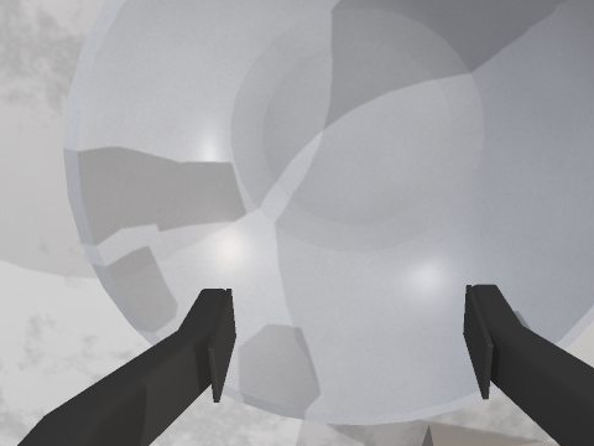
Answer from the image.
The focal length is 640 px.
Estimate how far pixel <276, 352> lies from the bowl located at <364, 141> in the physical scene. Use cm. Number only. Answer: 6.3
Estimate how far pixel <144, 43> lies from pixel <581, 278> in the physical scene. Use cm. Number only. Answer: 11.8
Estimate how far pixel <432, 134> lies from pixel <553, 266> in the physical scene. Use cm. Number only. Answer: 4.8
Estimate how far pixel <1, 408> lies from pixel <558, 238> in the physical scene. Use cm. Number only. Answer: 19.0
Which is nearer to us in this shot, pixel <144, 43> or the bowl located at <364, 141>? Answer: pixel <144, 43>
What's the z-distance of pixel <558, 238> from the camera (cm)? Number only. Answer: 16.3
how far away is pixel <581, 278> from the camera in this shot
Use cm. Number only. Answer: 15.6
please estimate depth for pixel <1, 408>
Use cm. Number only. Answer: 22.7
